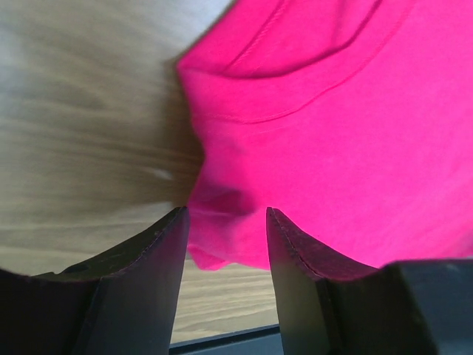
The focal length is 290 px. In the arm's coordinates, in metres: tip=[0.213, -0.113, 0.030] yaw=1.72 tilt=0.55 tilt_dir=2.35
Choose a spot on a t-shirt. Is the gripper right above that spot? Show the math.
T-shirt: pixel (330, 105)
Going straight down, the gripper lands at: (214, 195)
Error right in the image ≈ 0.077 m
Error up in the image ≈ 0.040 m
Image right, in the arm's axes = (cos(yaw), sin(yaw)) = (cos(1.72), sin(1.72)) = (-0.149, 0.989)
Image up, in the arm's axes = (-sin(yaw), cos(yaw)) = (-0.989, -0.149)
Move = error right × image right + error up × image up = 0.077 × (-0.149, 0.989) + 0.040 × (-0.989, -0.149) = (-0.051, 0.070) m
Target = tip + move = (0.213, -0.113) + (-0.051, 0.070) = (0.162, -0.043) m
Length of the move = √((-0.051)² + 0.070²) = 0.087 m
Lined up (within 0.02 m)? 0.087 ≥ 0.02, so no
